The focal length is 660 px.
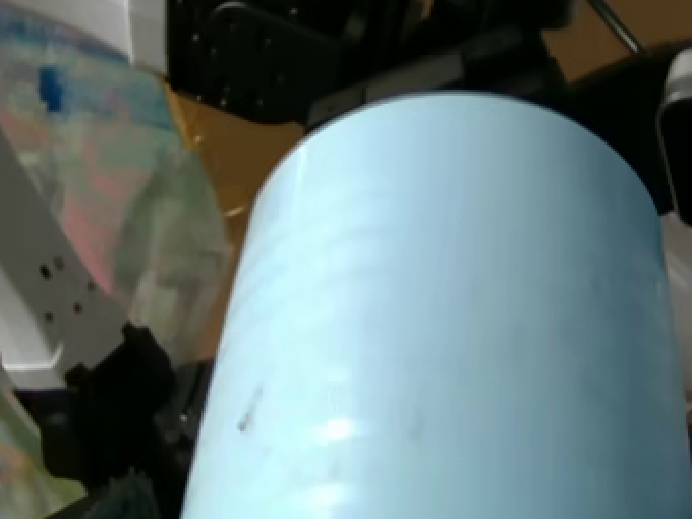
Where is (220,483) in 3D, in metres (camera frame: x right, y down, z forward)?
(-0.014, 0.026, 0.078)

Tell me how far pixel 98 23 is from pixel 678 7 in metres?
0.856

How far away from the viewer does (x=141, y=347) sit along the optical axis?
0.499m

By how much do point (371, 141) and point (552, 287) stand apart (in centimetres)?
3.5

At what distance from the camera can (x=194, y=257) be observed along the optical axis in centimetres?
108.5

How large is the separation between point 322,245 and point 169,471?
48.3 cm

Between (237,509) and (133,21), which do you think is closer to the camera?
(237,509)

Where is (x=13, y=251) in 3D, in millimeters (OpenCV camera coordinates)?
(-193, -4, 425)

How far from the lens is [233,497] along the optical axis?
0.075 m

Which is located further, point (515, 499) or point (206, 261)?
point (206, 261)

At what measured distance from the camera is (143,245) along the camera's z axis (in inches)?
42.19

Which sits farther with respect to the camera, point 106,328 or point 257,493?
point 106,328

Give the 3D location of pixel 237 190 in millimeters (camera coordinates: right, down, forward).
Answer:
(-155, -101, 1023)

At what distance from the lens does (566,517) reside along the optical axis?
0.061m

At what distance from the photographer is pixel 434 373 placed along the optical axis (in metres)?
0.071

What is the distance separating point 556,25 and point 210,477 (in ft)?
0.617

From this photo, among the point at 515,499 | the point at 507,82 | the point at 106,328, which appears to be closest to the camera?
the point at 515,499

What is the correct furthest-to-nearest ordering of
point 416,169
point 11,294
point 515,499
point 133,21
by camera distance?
point 11,294 > point 133,21 > point 416,169 > point 515,499

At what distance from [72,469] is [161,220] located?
64.1 centimetres

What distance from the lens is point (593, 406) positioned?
69mm

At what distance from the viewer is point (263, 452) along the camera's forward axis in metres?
0.075

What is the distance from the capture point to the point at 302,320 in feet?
0.271

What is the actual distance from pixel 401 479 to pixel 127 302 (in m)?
1.095
